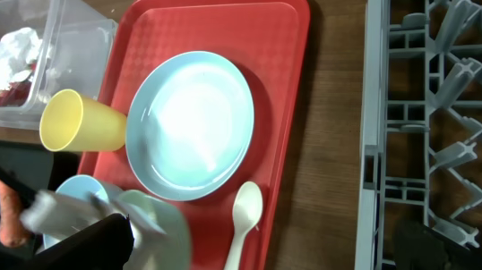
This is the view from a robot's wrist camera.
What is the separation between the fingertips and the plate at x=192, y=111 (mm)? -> 295 mm
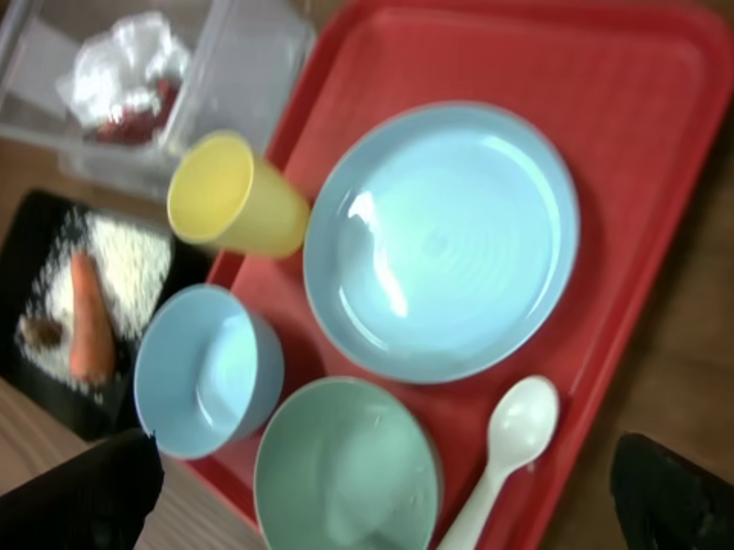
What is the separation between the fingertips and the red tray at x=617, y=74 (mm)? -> 305 mm
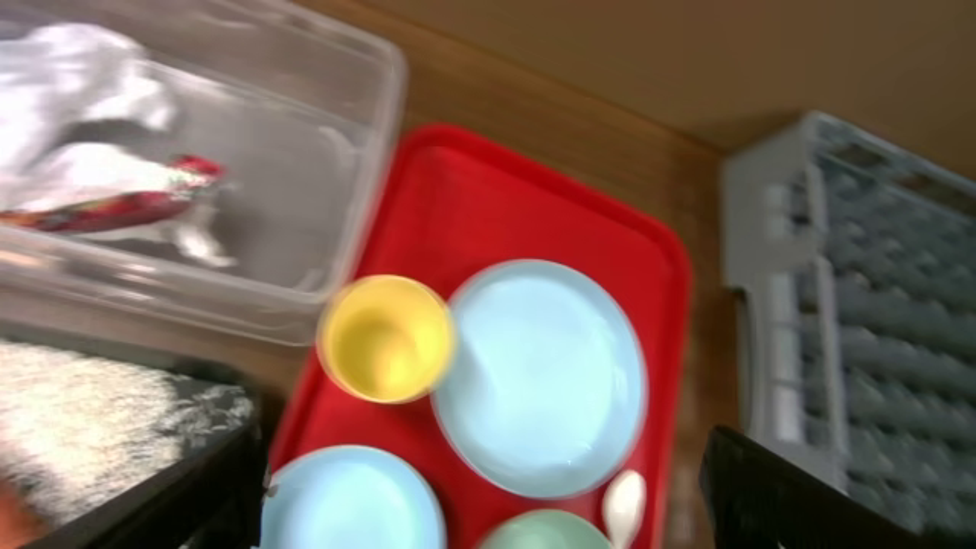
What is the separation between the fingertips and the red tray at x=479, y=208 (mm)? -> 353 mm
